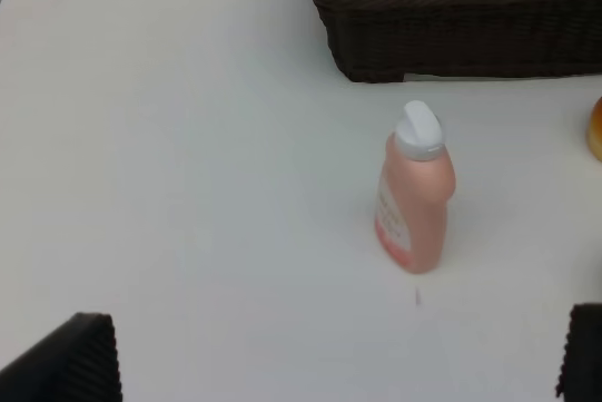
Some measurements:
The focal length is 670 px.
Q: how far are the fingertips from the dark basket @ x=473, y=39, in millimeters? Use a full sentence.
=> The dark basket @ x=473, y=39 is located 414 mm from the end effector's fingertips.
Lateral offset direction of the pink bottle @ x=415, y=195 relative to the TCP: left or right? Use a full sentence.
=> The pink bottle @ x=415, y=195 is positioned to the gripper's right.
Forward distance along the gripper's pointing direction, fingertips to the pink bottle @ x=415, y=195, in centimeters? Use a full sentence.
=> Counting only the direction the gripper points, the pink bottle @ x=415, y=195 is ahead of the jaw tips by 23.0 cm.
